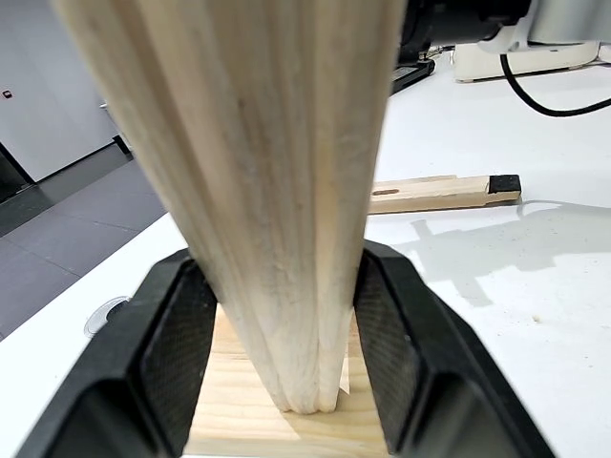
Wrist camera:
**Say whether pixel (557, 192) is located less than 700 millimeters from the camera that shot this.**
Yes.

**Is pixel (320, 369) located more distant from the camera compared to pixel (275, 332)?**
Yes.

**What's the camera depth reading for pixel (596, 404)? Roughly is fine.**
152 millimeters.

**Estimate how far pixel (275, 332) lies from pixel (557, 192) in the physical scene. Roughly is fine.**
343 millimeters.

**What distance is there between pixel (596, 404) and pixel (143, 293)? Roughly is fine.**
226 millimeters.

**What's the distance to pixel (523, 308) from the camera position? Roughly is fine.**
209 millimeters.

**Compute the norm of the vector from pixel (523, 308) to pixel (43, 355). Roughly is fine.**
482 millimeters.

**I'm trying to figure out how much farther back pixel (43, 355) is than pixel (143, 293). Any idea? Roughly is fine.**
267 millimeters.

